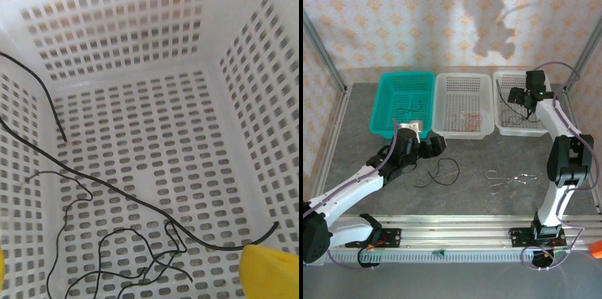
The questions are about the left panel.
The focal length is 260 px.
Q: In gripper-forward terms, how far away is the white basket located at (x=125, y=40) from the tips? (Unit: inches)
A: Approx. 8.6 in.
